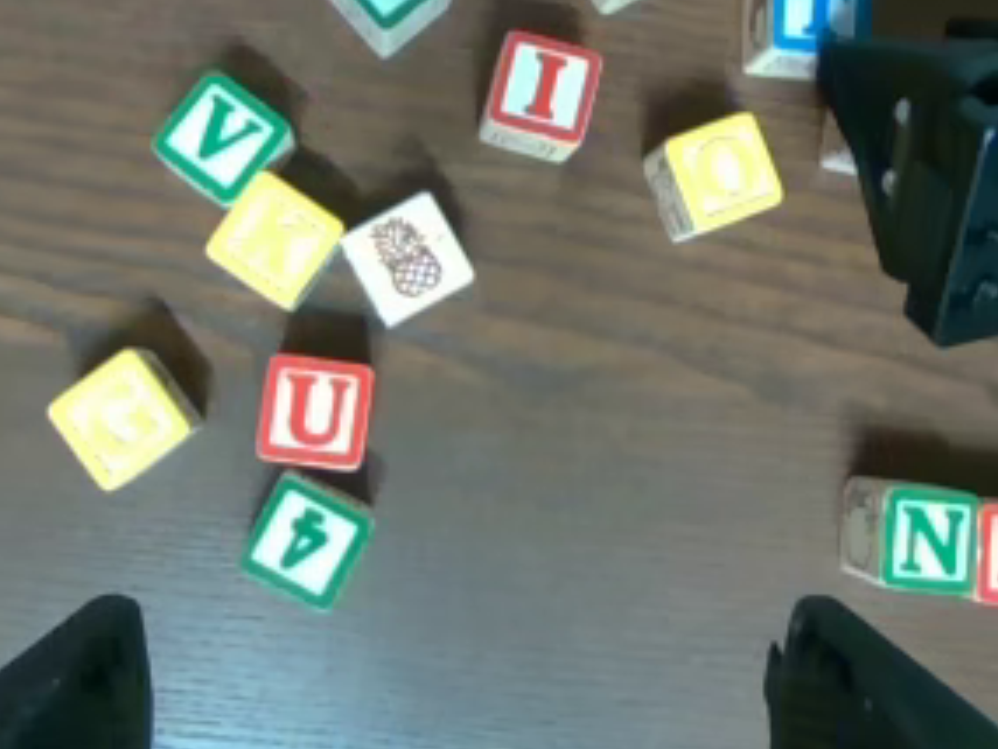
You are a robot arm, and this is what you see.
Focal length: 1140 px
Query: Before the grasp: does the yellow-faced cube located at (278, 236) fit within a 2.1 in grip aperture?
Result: yes
